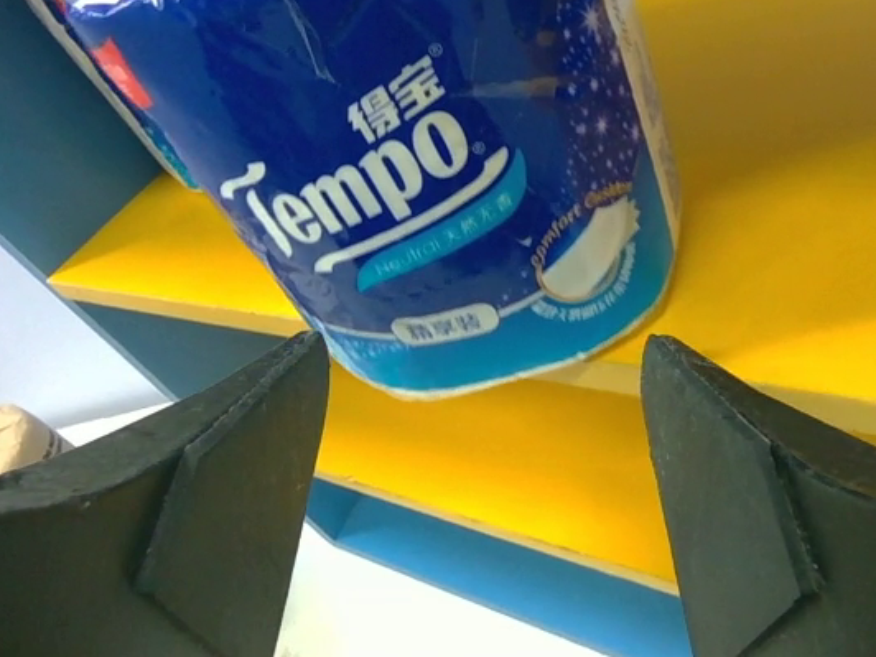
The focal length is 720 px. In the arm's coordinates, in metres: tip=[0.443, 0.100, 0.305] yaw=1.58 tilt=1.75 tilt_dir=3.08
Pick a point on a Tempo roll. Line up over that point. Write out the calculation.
Tempo roll: pixel (414, 147)
Where the gripper would land: (528, 421)
Offset right in the picture ~ 0.005 m (measured in the arm's xy plane; from this camera angle, the point appears left of the landing spot)
Offset up in the picture ~ 0.009 m
Picture right, in the arm's axes = (cos(yaw), sin(yaw)) = (cos(1.58), sin(1.58)) = (-0.009, 1.000)
Picture up, in the arm's axes = (-sin(yaw), cos(yaw)) = (-1.000, -0.009)
Move = offset right * picture right + offset up * picture up = 0.005 * (-0.009, 1.000) + 0.009 * (-1.000, -0.009) = (-0.009, 0.005) m
Target = tip + move = (0.443, 0.100) + (-0.009, 0.005) = (0.434, 0.105) m
Distance to move = sqrt((-0.009)**2 + 0.005**2) = 0.010 m
Already lined up (within 0.02 m)? 0.010 < 0.02, so yes
